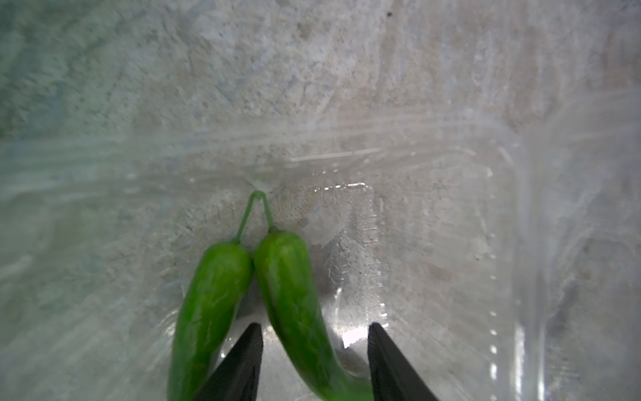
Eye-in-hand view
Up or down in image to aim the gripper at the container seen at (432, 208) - Up.
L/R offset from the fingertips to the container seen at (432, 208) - Right by 61 mm.
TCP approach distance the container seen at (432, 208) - 42 mm.
